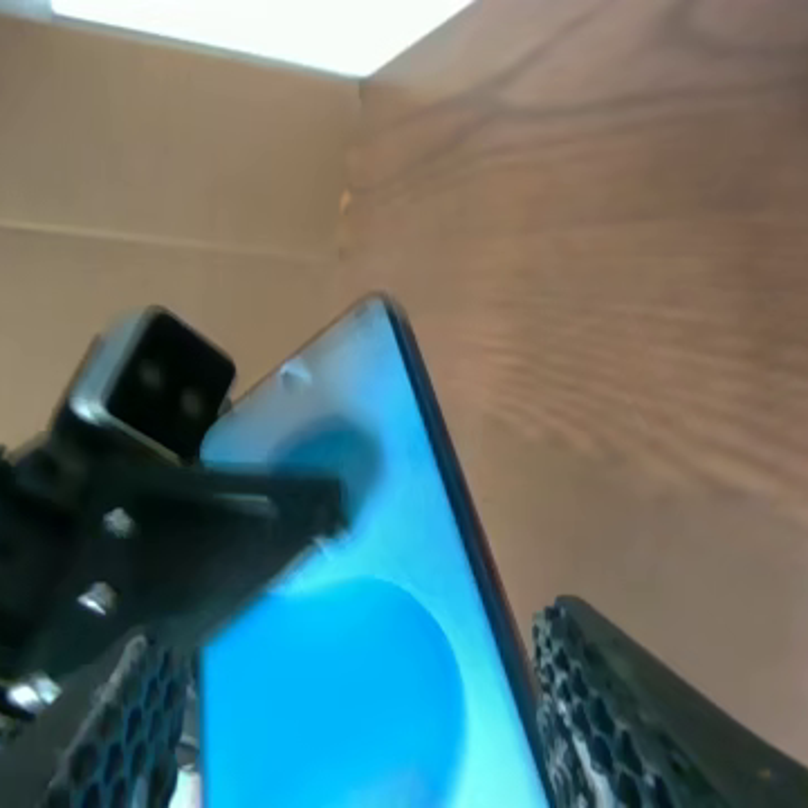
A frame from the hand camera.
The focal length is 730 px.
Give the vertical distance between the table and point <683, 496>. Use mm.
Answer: about 0 mm
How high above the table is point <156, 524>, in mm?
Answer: about 286 mm
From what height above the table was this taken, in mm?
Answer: about 306 mm
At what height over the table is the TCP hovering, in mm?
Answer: about 273 mm
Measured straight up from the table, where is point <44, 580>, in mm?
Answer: about 311 mm
